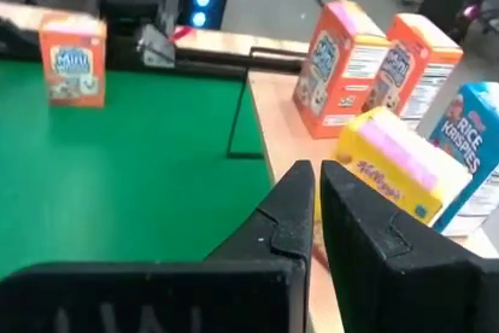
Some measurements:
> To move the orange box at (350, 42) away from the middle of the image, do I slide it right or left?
right
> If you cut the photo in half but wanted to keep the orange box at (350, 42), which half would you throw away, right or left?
left
